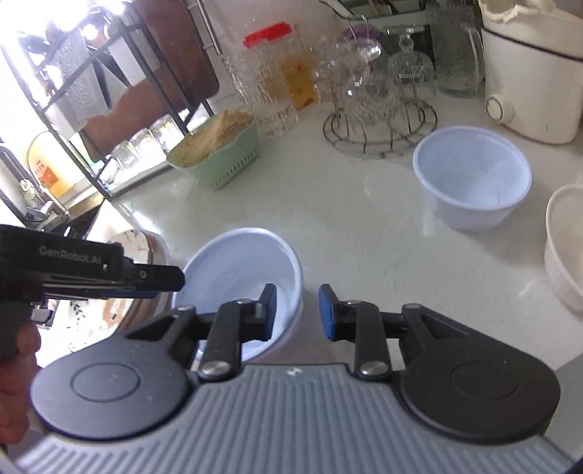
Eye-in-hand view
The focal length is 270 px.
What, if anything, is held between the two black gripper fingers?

nothing

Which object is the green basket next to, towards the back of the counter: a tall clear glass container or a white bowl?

The green basket is next to a tall clear glass container.

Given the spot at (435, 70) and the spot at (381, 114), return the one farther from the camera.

the spot at (435, 70)

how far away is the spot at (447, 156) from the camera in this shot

245 mm

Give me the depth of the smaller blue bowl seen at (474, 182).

239 mm

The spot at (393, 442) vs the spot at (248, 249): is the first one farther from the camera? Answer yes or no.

no

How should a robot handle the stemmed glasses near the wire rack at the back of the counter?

Grip them gently and move slowly, because thin glass can break easily.

